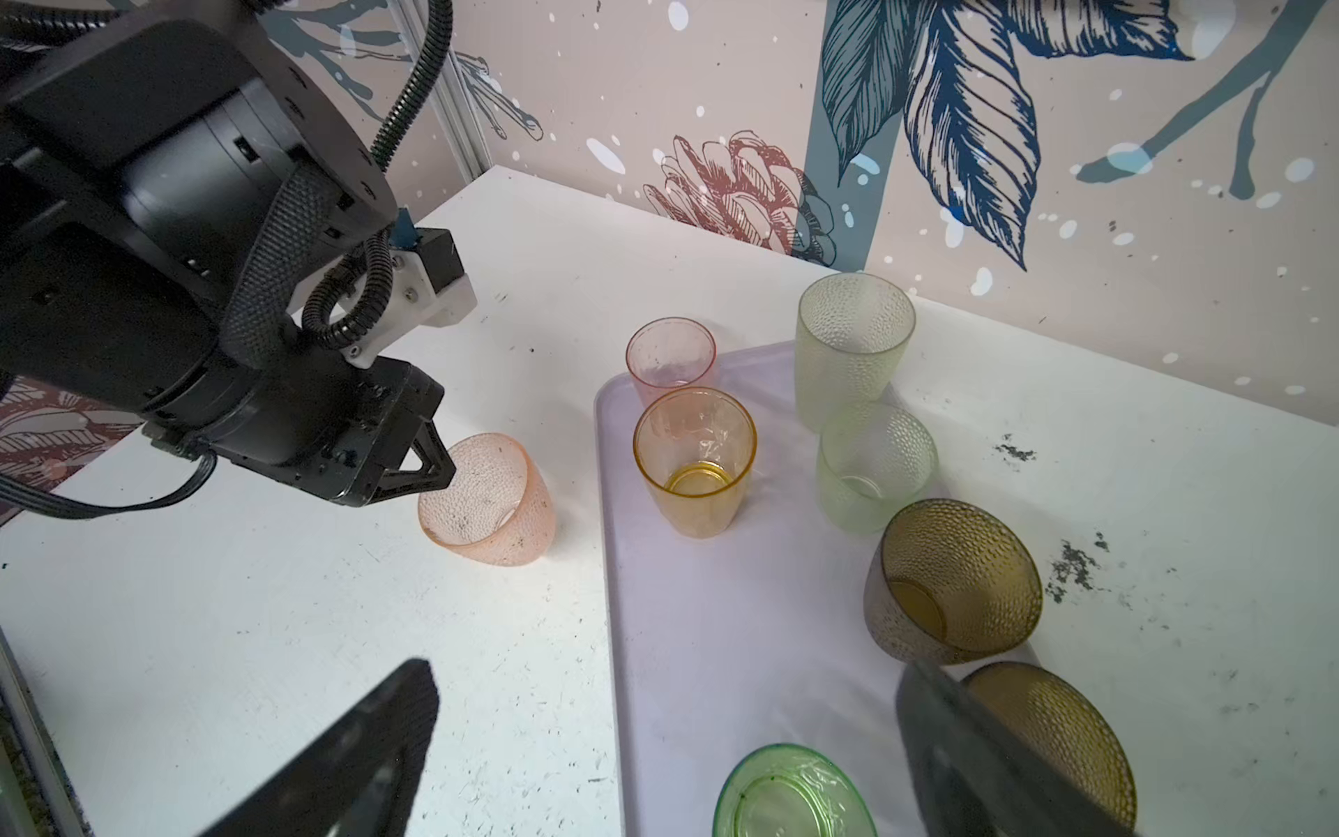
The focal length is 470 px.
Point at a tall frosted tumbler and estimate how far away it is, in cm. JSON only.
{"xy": [858, 315], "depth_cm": 38.2}
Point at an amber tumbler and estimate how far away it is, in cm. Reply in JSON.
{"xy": [950, 585], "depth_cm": 31.0}
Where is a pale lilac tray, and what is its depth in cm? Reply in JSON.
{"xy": [750, 660], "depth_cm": 32.2}
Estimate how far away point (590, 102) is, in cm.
59.9
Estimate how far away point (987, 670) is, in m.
0.237
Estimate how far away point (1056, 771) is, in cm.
6.6
